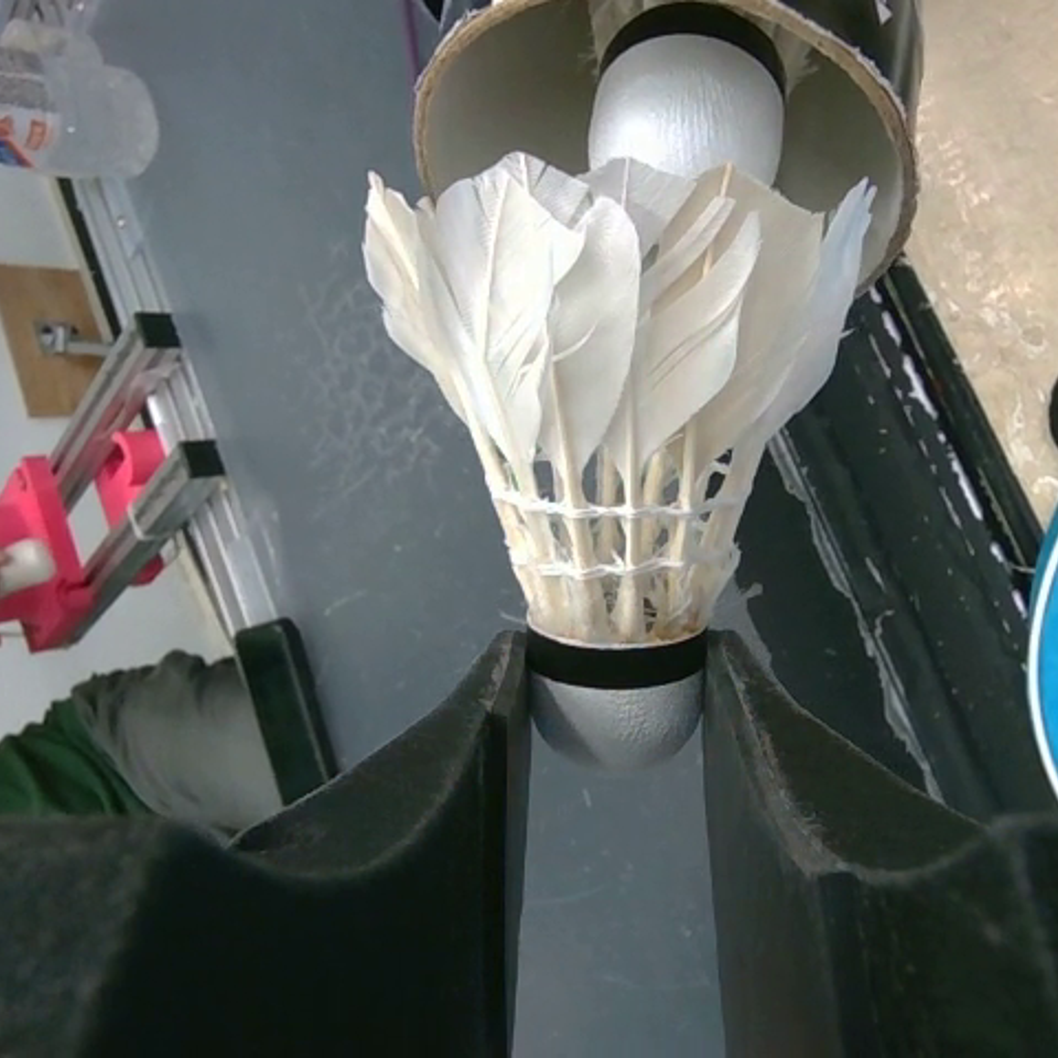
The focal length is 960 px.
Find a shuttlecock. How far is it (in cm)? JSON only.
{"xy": [616, 303], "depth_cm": 10.5}
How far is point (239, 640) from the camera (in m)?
0.69
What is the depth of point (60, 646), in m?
0.94
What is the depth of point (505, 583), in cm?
51.8
